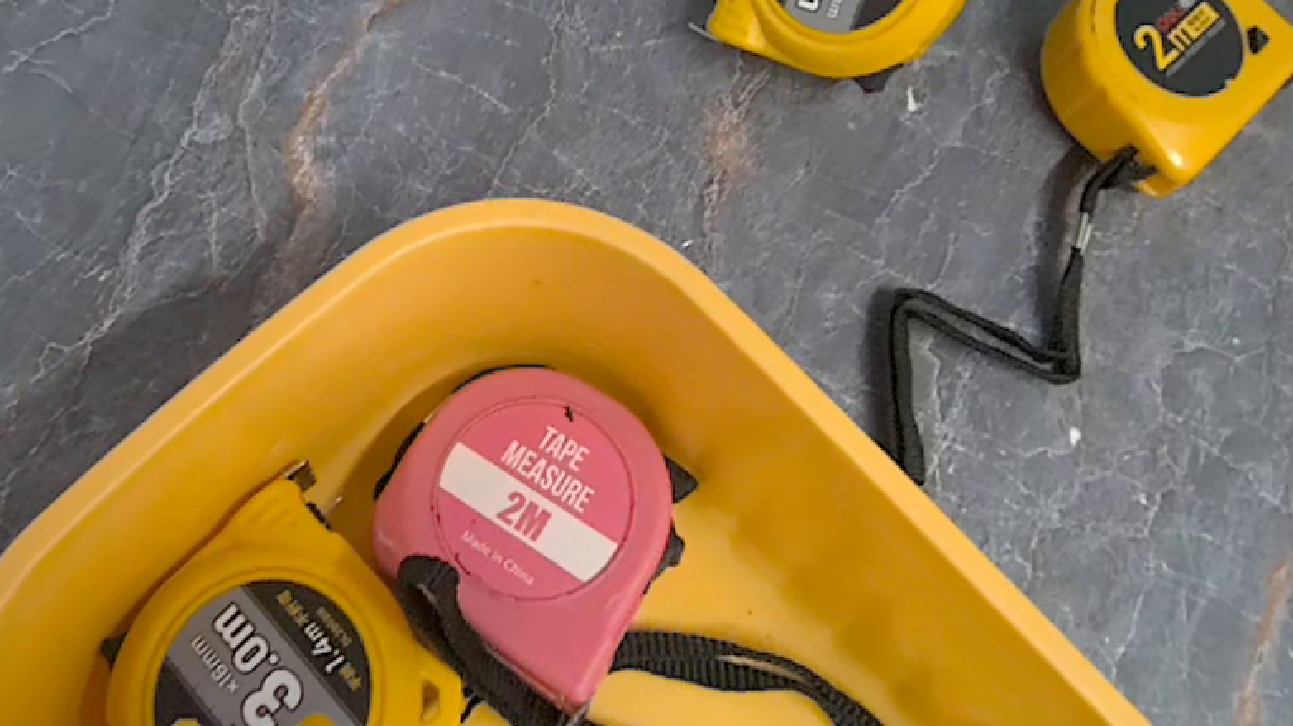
Input: Could a parallel gripper set to 30 millimeters close around the pink tape measure?
A) No
B) Yes
Output: A) No
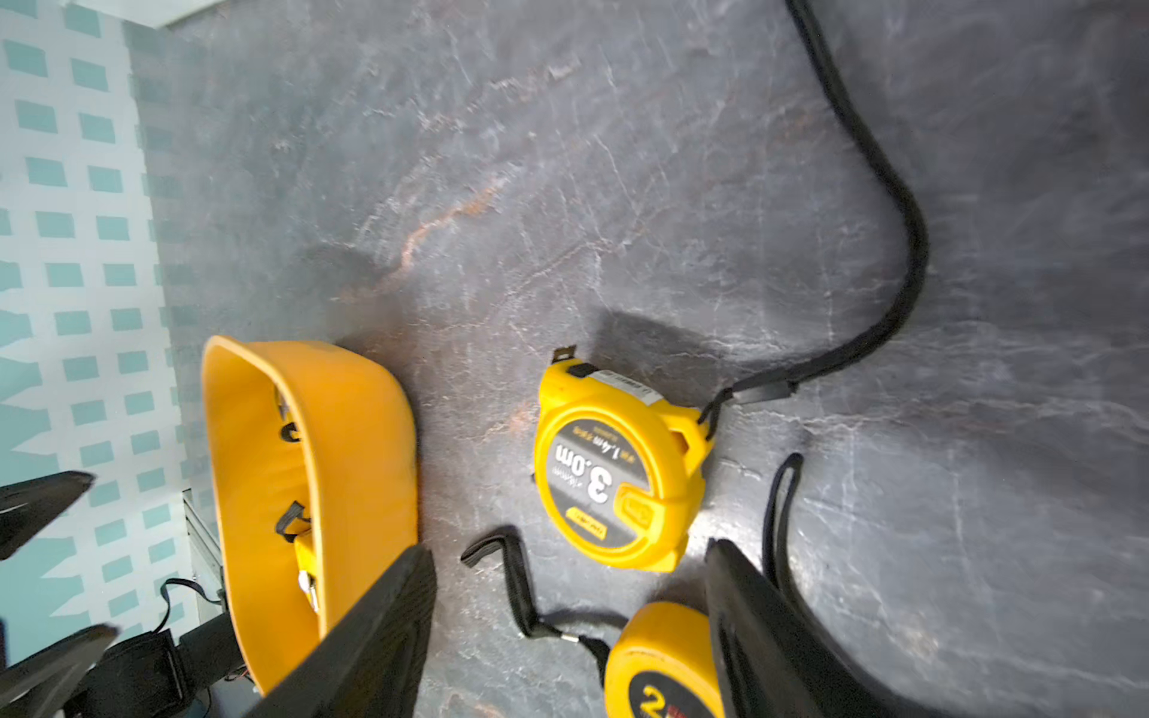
Input: Could a parallel gripper set to 100 millimeters close around the yellow plastic tape measure at <624, 447>?
A) No
B) Yes
Output: B) Yes
